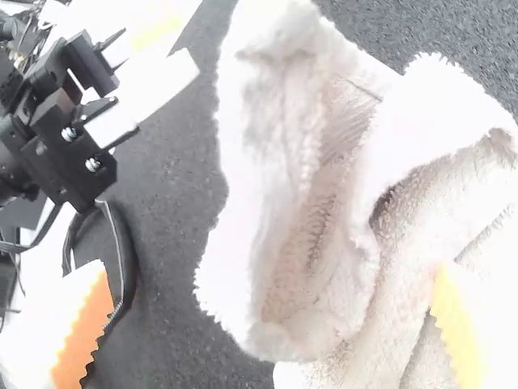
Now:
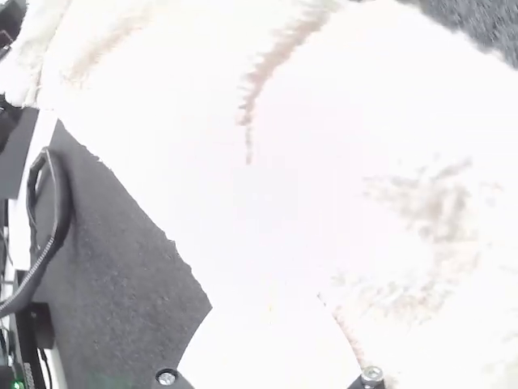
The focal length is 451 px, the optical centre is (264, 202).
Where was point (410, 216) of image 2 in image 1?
out of view
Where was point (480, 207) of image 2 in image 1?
out of view
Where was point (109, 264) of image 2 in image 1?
[198, 338]
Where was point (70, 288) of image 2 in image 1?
[130, 347]
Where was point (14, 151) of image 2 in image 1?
hidden
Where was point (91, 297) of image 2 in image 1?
[166, 363]
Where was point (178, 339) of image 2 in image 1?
out of view
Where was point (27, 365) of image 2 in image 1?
out of view
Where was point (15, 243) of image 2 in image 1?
[31, 274]
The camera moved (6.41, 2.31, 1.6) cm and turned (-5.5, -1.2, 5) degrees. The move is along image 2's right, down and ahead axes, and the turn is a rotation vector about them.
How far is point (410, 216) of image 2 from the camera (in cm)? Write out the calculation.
Same point in image 1: out of view, so can't triangulate
Estimated depth: about 10.3 cm
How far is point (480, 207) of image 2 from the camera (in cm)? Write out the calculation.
Same point in image 1: out of view, so can't triangulate
Estimated depth: about 9.0 cm
